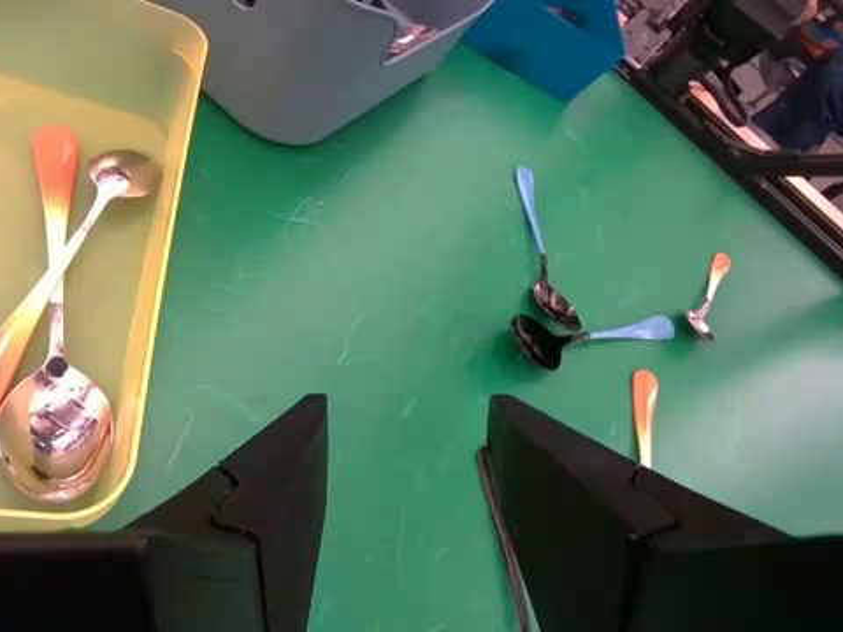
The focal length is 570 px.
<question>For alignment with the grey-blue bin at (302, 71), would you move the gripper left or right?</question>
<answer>left</answer>
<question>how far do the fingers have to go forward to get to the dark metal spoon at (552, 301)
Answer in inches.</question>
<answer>around 11 inches</answer>
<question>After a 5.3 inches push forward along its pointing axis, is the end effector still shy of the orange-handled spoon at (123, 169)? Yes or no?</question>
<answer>yes</answer>
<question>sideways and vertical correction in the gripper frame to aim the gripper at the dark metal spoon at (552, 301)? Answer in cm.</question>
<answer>right by 12 centimeters, then down by 7 centimeters</answer>
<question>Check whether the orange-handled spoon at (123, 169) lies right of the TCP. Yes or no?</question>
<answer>no</answer>
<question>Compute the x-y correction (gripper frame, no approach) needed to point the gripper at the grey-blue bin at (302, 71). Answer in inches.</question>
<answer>left by 2 inches, then up by 3 inches</answer>
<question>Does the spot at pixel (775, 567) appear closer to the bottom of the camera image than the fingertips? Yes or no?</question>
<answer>yes</answer>
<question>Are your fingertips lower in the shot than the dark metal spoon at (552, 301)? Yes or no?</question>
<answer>yes</answer>
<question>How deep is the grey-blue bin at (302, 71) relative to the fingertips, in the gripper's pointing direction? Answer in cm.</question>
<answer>around 24 centimeters</answer>
